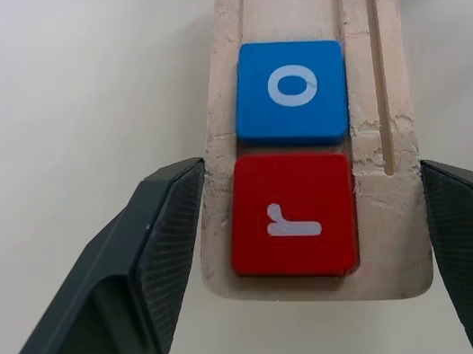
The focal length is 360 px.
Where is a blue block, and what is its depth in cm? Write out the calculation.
Location: (292, 102)
Opposite edges: (237, 92), (345, 92)
Size in pixels = 345 - 237 = 108 px
Actual size ≈ 3.1 cm
Distance from the camera = focal length * actual size / size in pixels = 360 * 3.1 / 108 = 10.3 cm
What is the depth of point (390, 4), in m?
0.115
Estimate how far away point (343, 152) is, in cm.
9.8
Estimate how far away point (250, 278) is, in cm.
9.1
